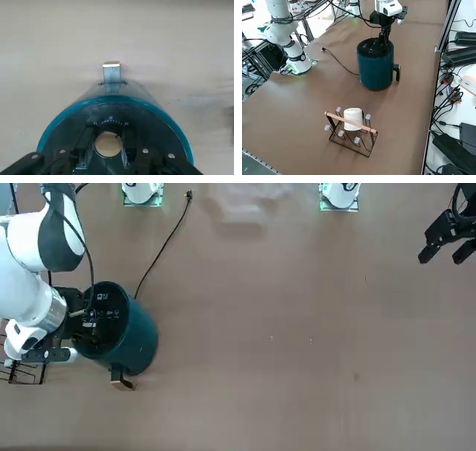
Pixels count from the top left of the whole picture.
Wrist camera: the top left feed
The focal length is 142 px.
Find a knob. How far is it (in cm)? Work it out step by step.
Location: (108, 143)
Opposite edges: (98, 135), (118, 153)
Apparent size = sqrt((118 - 98)**2 + (153 - 135)**2) = 27 px
Actual size ~ 3.0 cm
Distance = focal length * actual size / apparent size = 142 * 3.0 / 27 = 15.8 cm
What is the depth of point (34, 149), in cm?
46.5
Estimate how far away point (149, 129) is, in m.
0.173
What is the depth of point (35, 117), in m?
0.451
